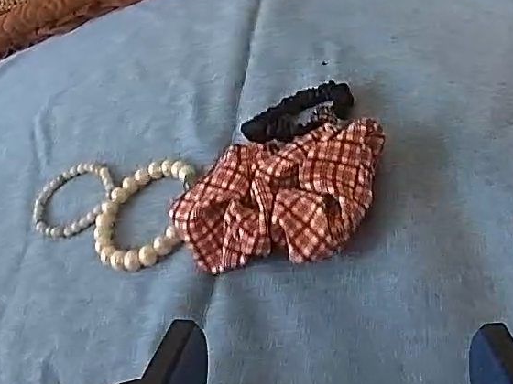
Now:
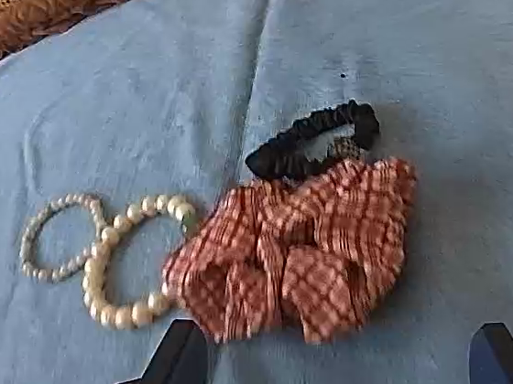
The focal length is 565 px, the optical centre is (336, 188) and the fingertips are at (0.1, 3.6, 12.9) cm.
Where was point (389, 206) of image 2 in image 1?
[361, 154]
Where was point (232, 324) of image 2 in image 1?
[227, 254]
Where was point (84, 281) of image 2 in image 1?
[95, 233]
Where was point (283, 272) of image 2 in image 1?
[273, 205]
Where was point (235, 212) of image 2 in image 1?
[233, 163]
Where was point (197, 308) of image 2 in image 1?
[198, 242]
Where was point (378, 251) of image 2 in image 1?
[351, 191]
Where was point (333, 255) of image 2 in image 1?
[314, 193]
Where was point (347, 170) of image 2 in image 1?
[327, 131]
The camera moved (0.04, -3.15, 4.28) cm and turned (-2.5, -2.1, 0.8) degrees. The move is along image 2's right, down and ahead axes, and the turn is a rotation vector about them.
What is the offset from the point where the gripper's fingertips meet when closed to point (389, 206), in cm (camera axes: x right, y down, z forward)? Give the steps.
In image 1: (361, 154)
Lens distortion: small
Without the rotation = (361, 154) rotated by (2.5, 2.1, -0.8) degrees = (381, 129)
Parallax in y = 129 - 206 = -77 px
Pixels from centre = 129 - 188 = -59 px
Depth = (focal length * move down - pixels from centre * move ahead) / parallax = (565 * (-3.15) - (-59) * 4.28) / (-77) = (-1779.75 - (-252.52)) / (-77) = -1527.23 / (-77) = 19.8 cm
Right of the camera = (x - centre x) * depth / focal length = (389 - 336) * 19.8 / 565 = 1.9 cm
Down from the camera = (y - centre y) * depth / focal length = (206 - 188) * 19.8 / 565 = 0.6 cm
From the fingertips = (right, down, depth) - fingertips = (1.9, 0.6, 19.8) - (0.1, 3.6, 12.9) = (1.8, -3.0, 6.9) cm
Would the fingertips close on that exact spot? no
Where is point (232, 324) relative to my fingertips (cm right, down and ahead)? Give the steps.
In image 1: (227, 254)
Lens distortion: small
Without the rotation = (227, 254) rotated by (2.5, 2.1, -0.8) degrees = (249, 230)
Parallax in y = 230 - 324 = -94 px
Pixels from centre = 230 - 188 = 42 px
Depth = (focal length * move down - pixels from centre * move ahead) / parallax = (565 * (-3.15) - 42 * 4.28) / (-94) = (-1779.75 - 179.76) / (-94) = -1959.51 / (-94) = 20.8 cm
Right of the camera ≈ -4.0 cm
Down from the camera ≈ 5.2 cm
From the fingertips = (right, down, depth) - fingertips = (-4.0, 5.2, 20.8) - (0.1, 3.6, 12.9) = (-4.1, 1.6, 7.9) cm
Would the fingertips close on that exact spot? no
